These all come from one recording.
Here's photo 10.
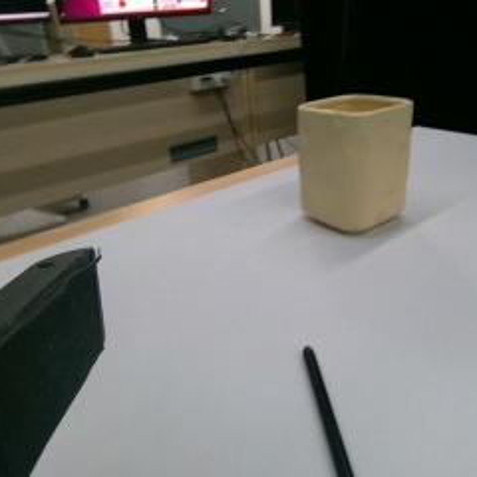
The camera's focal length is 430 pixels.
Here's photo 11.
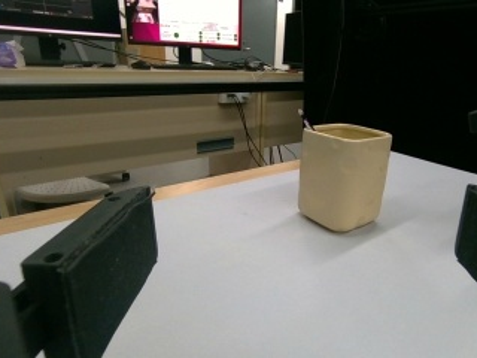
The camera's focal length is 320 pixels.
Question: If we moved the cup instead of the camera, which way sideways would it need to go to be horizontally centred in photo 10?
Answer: Left.

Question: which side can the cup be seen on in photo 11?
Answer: Right.

